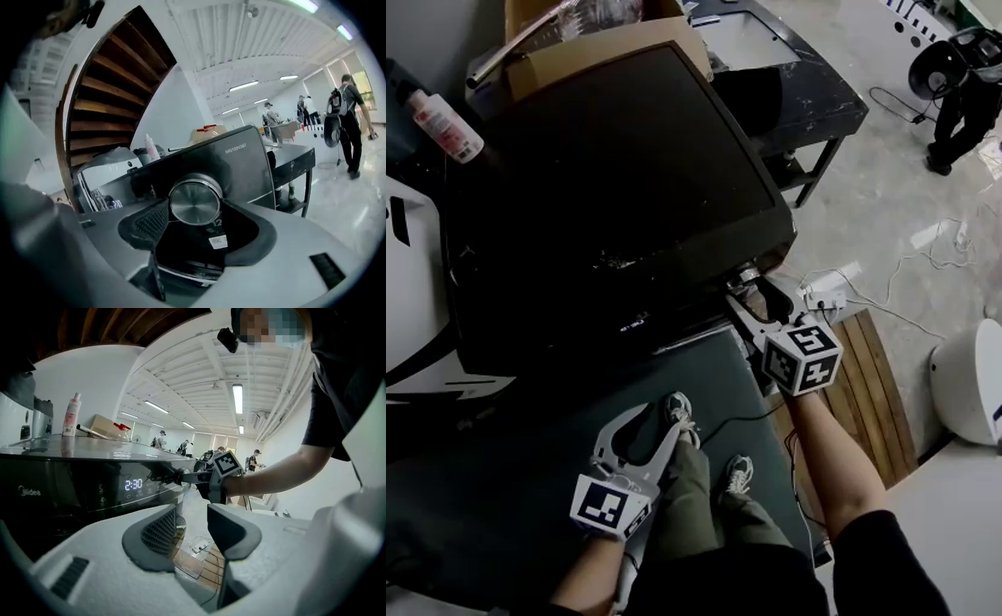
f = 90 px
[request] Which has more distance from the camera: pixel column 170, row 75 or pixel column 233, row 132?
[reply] Probably pixel column 170, row 75.
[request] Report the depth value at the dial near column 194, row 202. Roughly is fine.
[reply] The camera is 10cm from the dial near column 194, row 202.
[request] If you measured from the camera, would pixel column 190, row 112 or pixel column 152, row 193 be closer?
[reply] The closer one is pixel column 152, row 193.
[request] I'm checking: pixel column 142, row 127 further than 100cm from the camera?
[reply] yes
